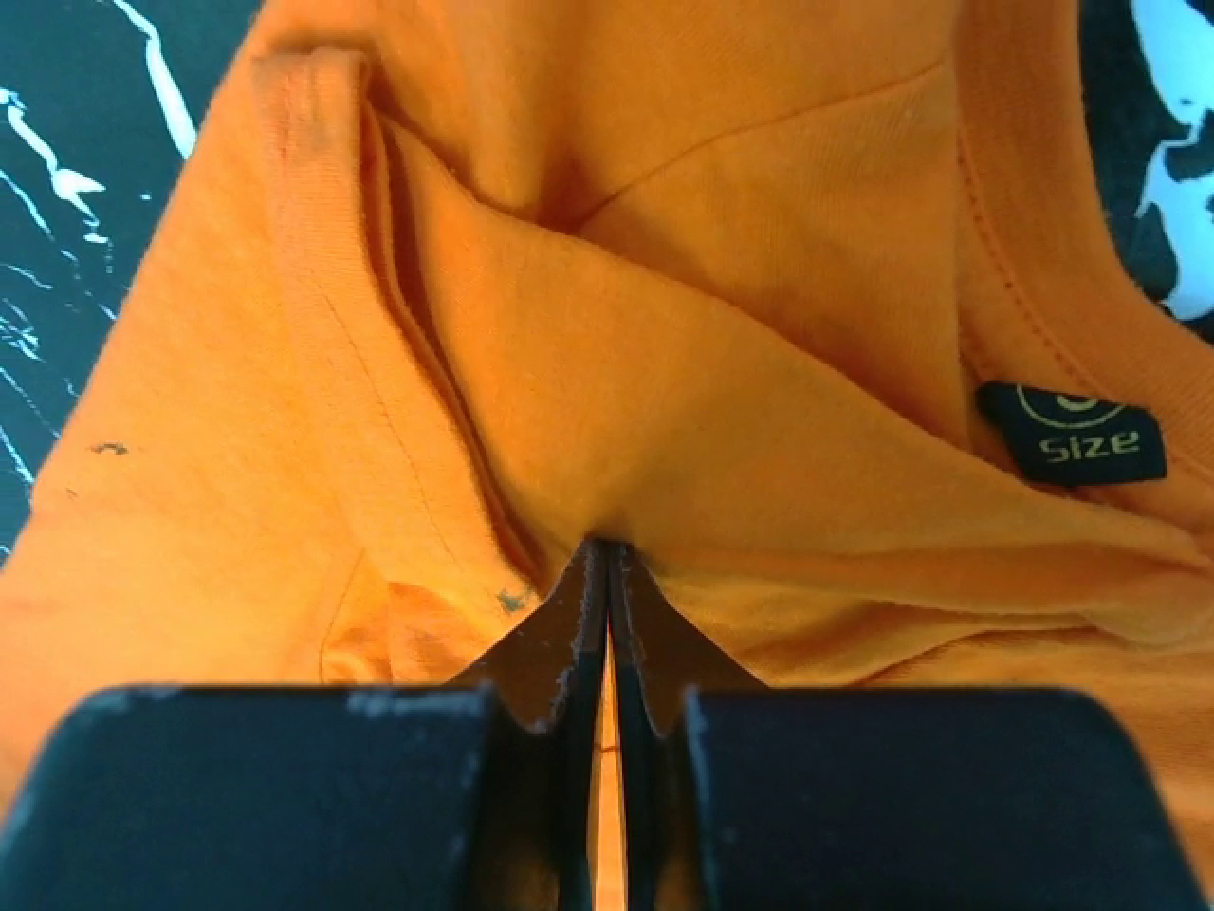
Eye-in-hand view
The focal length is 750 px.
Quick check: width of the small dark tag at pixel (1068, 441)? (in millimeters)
Looks like 14 millimeters.
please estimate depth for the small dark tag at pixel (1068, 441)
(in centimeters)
About 10.8 centimeters.
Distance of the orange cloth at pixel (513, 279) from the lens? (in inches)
Maybe 4.8 inches.
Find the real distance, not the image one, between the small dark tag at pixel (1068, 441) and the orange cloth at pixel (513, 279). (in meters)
About 0.088 meters.
